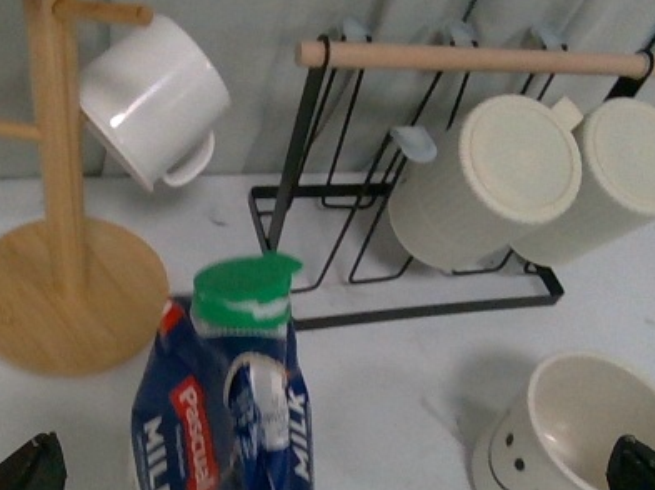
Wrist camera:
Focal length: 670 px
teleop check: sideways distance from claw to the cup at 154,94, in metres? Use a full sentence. The lateral shift required before the jaws line up with the cup at 154,94 is 0.064 metres to the left.
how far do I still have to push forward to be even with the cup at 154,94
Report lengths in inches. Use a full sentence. Counting only the direction the gripper points, the cup at 154,94 is ahead of the jaw tips by 10.5 inches.
